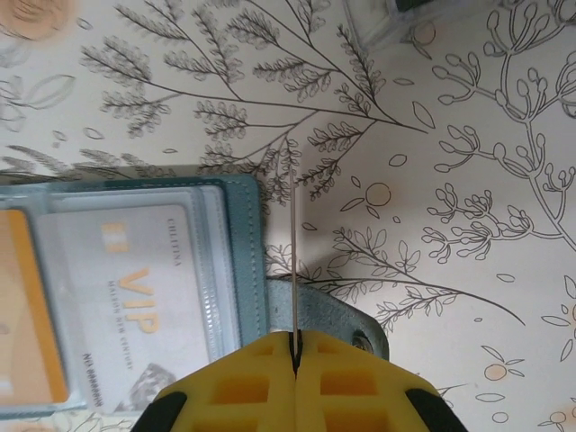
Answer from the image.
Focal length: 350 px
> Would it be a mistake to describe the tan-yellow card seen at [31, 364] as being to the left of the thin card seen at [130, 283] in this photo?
No
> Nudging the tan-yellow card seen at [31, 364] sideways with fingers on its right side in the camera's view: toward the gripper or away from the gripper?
Away from the gripper
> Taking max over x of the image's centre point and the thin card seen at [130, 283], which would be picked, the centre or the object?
The centre
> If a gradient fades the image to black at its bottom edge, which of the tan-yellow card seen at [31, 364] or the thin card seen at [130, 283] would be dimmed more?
The tan-yellow card
